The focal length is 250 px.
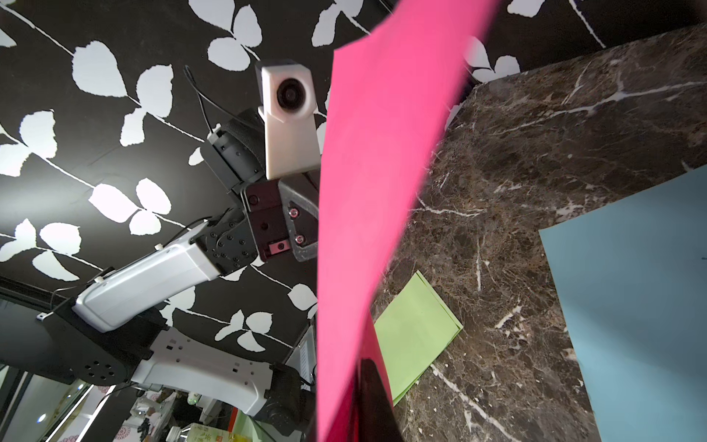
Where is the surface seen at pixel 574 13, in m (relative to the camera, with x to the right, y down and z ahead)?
(0.347, -0.307, 0.382)

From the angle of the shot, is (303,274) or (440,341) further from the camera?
(303,274)

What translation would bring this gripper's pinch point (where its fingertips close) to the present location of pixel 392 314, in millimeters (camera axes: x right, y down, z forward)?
(82, 107, 386)

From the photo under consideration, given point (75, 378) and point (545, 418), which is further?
point (75, 378)

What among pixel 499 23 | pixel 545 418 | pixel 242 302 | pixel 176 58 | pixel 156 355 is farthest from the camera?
pixel 242 302

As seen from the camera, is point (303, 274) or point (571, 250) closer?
point (571, 250)

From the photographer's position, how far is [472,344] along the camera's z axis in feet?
1.074

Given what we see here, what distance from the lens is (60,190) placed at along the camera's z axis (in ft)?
1.814

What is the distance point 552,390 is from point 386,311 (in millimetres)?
288

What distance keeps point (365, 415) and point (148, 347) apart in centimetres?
42.3

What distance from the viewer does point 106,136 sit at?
54.4cm

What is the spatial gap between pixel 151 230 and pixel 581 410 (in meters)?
0.822

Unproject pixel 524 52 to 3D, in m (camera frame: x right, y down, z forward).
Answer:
(0.347, -0.323, 0.492)

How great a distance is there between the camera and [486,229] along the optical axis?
39.6cm

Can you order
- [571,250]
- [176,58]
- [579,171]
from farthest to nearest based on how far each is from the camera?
1. [176,58]
2. [579,171]
3. [571,250]

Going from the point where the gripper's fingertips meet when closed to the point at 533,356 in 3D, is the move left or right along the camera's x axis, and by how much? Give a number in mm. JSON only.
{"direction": "right", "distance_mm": 198}

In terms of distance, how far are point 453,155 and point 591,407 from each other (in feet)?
1.514

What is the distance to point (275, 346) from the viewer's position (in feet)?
2.607

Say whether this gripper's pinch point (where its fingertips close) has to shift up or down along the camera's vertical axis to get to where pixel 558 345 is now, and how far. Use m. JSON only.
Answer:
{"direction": "down", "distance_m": 0.063}

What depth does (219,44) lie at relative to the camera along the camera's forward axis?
543 millimetres

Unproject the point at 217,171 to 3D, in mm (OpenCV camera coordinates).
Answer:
(-130, -50, 242)

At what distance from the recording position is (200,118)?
0.575m

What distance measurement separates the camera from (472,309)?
13.83 inches

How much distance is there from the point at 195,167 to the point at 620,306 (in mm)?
756

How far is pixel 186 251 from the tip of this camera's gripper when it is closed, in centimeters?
25.2

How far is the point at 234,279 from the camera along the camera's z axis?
704 mm

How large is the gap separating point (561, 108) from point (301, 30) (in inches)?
21.15
